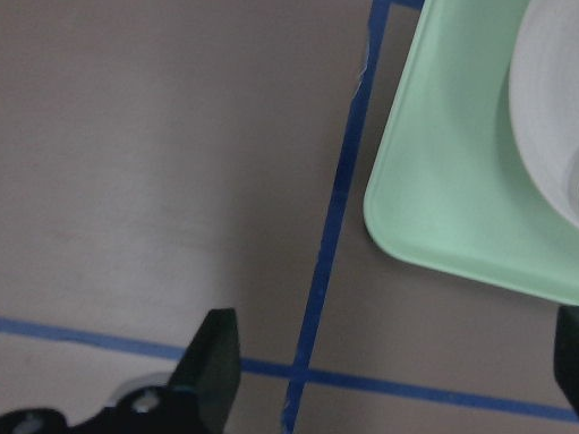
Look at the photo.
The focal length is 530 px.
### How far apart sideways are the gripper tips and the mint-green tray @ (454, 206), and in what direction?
43 mm right

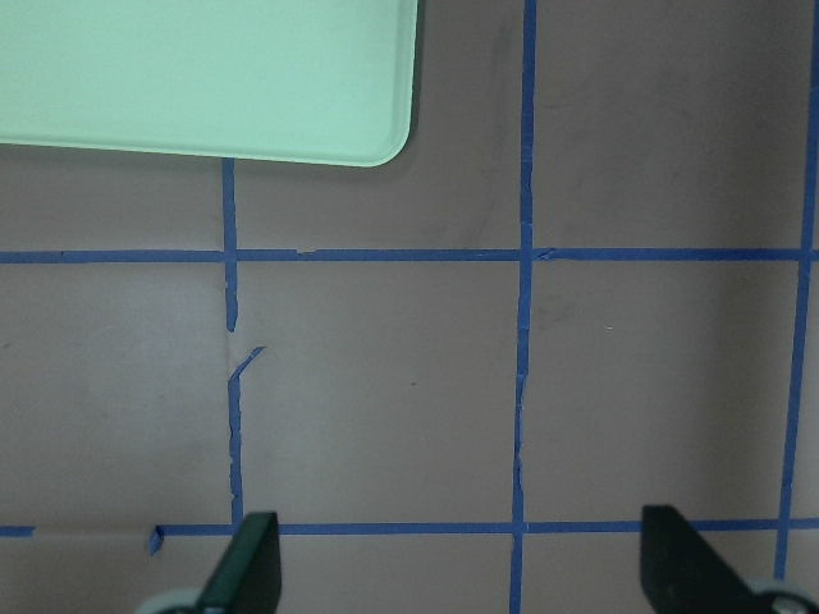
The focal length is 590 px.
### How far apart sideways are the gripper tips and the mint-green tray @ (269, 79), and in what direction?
125 mm left

